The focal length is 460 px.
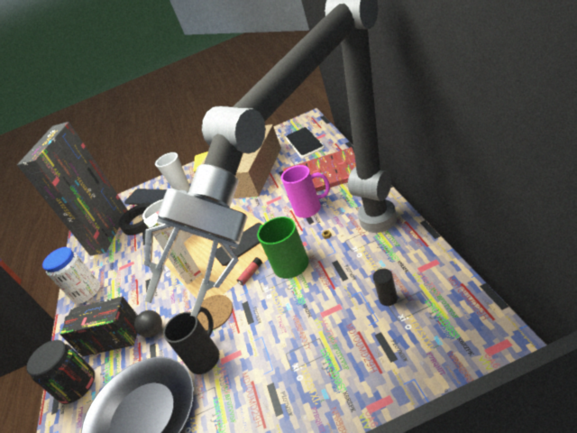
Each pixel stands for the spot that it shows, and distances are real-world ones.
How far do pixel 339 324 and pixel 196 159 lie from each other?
0.79 metres

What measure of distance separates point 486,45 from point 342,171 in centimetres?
60.8

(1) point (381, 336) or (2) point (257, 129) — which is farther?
(1) point (381, 336)

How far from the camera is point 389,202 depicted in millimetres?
1023

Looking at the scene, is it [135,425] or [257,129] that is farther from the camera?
[135,425]

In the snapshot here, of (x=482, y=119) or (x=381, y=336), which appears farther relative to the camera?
(x=381, y=336)

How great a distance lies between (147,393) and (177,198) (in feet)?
1.46

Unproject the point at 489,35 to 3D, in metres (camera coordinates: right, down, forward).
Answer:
(0.265, -0.238, 0.605)

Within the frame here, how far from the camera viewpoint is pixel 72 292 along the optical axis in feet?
3.62

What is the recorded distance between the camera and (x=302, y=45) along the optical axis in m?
0.73

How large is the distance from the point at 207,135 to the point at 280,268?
387mm

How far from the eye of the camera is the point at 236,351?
0.88 metres

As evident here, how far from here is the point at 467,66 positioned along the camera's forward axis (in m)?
0.69

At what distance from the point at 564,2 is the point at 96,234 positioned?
1146 millimetres

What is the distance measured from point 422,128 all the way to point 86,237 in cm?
90.1

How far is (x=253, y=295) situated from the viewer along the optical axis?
0.98 meters

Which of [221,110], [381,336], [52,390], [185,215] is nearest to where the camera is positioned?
[185,215]

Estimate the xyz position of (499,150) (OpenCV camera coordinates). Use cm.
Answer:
(32.0, -10.0, 69.7)

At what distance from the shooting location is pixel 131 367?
90.5cm

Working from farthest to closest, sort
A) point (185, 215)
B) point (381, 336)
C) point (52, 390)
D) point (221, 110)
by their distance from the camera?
point (52, 390), point (381, 336), point (221, 110), point (185, 215)

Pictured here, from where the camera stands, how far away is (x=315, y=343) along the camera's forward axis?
33.20 inches

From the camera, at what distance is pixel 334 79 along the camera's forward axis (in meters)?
1.39

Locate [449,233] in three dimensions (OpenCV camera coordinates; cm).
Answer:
(36.1, 3.7, 103.2)
